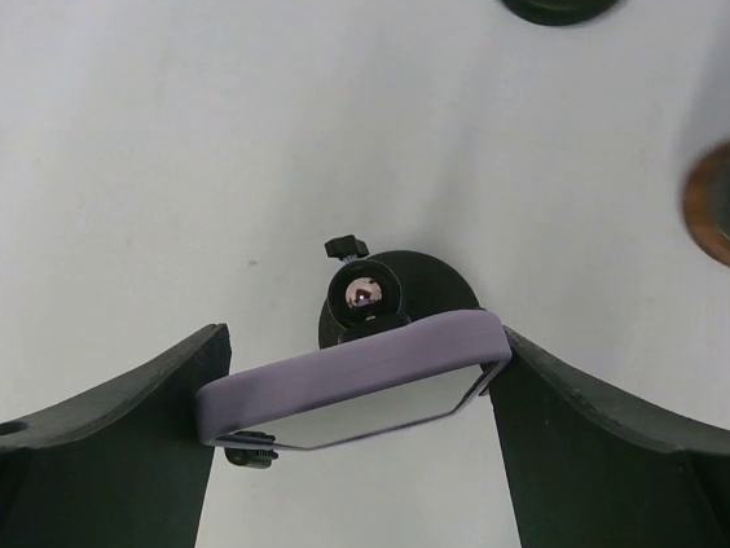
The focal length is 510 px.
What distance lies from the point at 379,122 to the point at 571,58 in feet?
0.480

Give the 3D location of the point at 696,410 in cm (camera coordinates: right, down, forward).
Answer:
(20.9, 8.6, 31.7)

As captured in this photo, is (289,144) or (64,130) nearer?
(289,144)

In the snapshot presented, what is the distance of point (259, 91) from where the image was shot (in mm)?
403

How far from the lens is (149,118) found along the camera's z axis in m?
0.415

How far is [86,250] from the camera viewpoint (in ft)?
1.316

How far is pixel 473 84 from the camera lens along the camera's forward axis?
37.7cm

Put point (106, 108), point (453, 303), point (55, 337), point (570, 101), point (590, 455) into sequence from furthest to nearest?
point (106, 108), point (55, 337), point (570, 101), point (453, 303), point (590, 455)

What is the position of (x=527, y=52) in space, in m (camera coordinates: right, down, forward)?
(0.120, -0.164, 0.375)

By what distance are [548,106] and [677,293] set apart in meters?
0.156

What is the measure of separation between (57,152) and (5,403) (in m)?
0.208

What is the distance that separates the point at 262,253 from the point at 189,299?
6.6 centimetres

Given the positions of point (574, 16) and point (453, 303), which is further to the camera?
point (574, 16)

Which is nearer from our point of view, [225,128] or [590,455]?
[590,455]

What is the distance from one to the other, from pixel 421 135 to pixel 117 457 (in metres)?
0.334

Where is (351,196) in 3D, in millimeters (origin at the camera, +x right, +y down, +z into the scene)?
(-10, -57, 376)

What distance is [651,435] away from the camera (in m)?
0.070

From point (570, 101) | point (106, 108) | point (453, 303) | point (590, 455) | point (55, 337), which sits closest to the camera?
point (590, 455)

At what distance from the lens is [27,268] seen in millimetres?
406

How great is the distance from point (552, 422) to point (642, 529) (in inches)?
1.22

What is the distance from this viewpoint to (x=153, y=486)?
0.094 m

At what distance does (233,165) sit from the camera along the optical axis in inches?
15.56

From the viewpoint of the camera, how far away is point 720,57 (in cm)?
35.3
